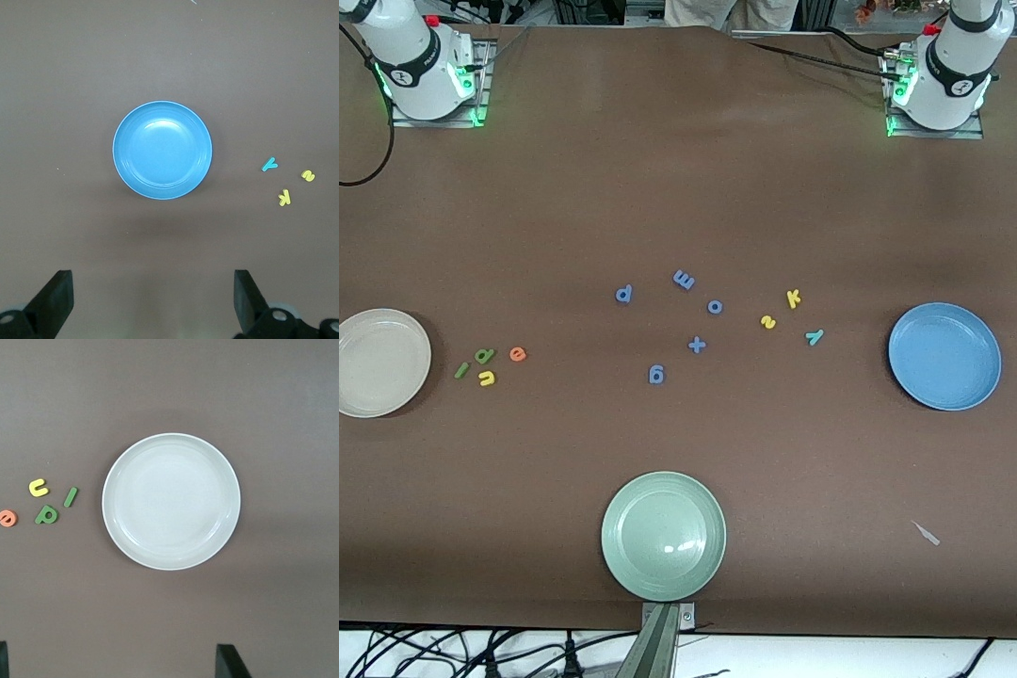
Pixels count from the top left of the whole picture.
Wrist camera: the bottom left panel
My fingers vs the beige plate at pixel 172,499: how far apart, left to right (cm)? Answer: Estimate: 6.4 centimeters right.
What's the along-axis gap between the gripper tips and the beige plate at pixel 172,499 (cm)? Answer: About 37.0 centimeters, forward only.
